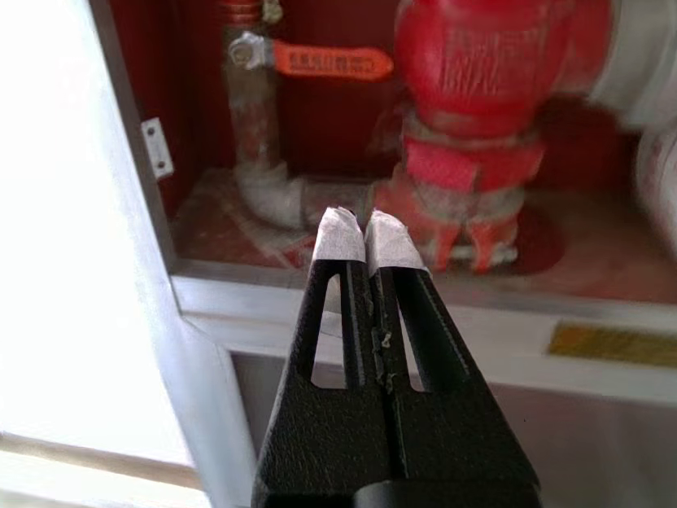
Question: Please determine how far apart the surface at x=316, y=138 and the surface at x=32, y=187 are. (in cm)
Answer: 40 centimetres

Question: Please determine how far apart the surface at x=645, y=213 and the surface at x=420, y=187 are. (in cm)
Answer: 19 centimetres

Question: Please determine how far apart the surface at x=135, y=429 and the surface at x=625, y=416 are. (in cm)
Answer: 88 centimetres

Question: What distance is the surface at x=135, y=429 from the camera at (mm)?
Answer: 1000 millimetres

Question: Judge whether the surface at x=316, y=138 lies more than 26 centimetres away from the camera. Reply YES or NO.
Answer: YES

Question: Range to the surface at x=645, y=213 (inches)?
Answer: 16 inches

